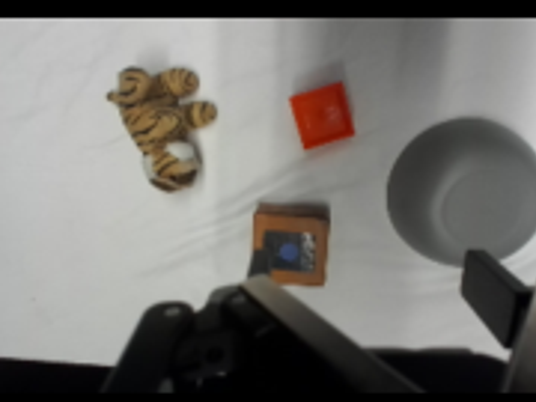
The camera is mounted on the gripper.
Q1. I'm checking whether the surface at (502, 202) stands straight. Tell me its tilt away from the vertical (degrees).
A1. About 87 degrees

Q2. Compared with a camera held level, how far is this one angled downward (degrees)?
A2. About 74 degrees

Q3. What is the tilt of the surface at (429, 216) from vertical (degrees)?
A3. About 64 degrees

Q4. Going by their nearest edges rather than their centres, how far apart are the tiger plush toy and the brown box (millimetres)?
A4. About 79 mm

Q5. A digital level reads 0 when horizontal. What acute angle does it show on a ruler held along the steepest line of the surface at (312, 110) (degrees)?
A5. About 3 degrees

